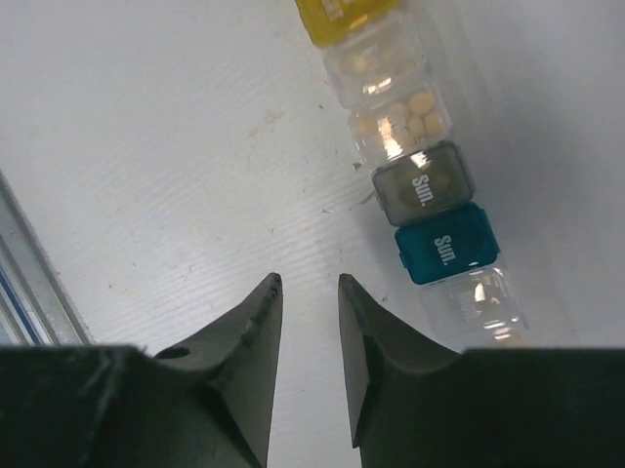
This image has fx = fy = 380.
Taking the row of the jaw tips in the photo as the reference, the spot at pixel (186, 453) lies below it.
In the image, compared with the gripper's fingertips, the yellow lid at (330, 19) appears higher.
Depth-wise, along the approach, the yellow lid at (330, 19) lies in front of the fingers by 103 mm.
